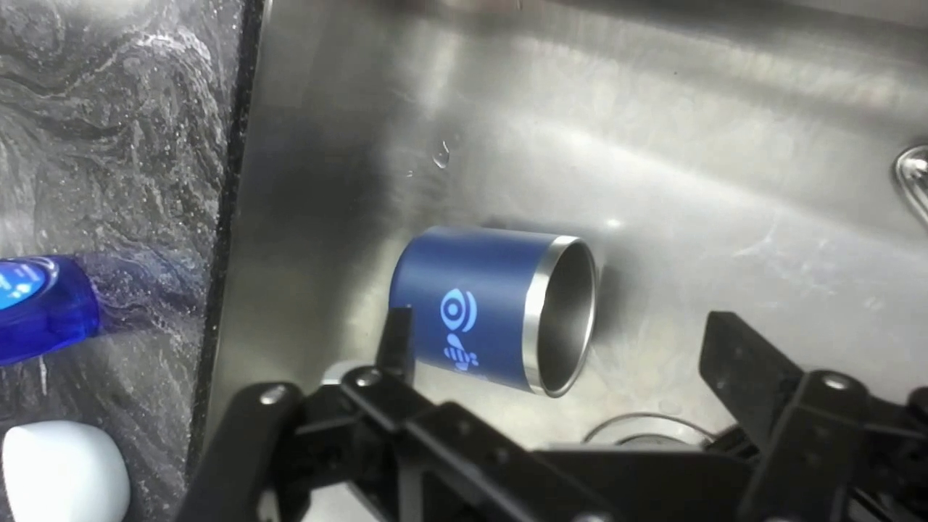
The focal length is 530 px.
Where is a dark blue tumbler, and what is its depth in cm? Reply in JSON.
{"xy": [494, 285], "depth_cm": 29.9}
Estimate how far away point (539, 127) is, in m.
0.356
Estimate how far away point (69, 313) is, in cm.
40.8
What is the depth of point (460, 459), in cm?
8.4
